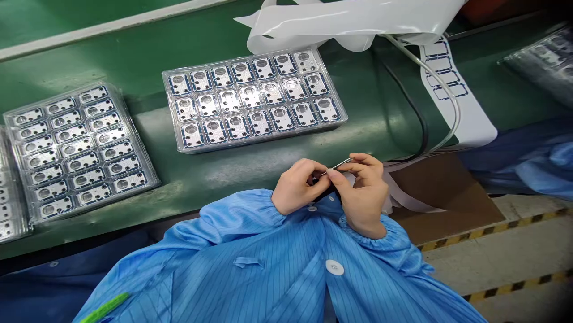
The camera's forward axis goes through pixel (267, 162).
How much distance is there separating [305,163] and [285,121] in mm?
123

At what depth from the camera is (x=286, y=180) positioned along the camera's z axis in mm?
216

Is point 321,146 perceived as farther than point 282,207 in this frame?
Yes

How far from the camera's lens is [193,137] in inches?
10.73

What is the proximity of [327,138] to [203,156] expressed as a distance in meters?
0.258

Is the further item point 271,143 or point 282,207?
point 271,143

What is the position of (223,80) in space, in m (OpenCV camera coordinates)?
(-0.090, -0.221, 0.289)

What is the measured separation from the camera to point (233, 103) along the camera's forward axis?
28.1cm

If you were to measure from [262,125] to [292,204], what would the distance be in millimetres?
193

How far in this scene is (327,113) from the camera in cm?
26.9

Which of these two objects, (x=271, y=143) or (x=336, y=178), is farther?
(x=271, y=143)

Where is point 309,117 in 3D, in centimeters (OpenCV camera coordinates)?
(7.9, -11.3, 27.0)

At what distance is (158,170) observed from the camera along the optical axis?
0.289 meters

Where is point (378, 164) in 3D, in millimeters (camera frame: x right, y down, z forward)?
(171, 4, 222)

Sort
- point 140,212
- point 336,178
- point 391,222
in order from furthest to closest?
point 140,212, point 391,222, point 336,178

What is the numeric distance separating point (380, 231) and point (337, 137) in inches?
8.82

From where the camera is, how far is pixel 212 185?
0.936ft

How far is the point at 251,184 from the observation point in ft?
0.934

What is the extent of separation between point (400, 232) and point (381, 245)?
1.80 inches

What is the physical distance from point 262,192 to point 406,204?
33.86 inches

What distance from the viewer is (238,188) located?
28.5 centimetres

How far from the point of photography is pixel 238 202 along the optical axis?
227 millimetres

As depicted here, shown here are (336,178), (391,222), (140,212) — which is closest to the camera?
(336,178)
